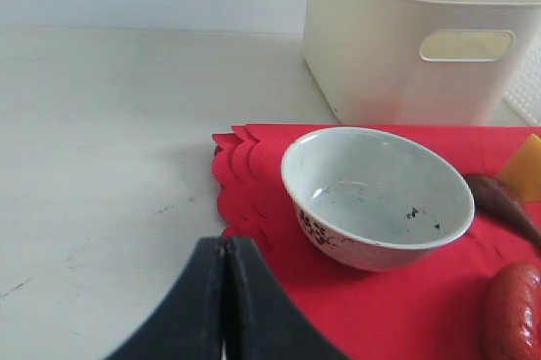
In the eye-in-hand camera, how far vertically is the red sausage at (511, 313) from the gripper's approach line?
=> 114 mm down
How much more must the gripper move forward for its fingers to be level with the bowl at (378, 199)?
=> about 231 mm
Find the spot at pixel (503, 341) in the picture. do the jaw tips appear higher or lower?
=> higher
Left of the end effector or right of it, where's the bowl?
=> right
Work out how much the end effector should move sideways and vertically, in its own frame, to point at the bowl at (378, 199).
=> 116 mm to the right and 98 mm down
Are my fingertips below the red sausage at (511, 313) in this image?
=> no
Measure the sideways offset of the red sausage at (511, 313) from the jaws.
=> 160 mm to the right
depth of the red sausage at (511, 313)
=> about 275 mm
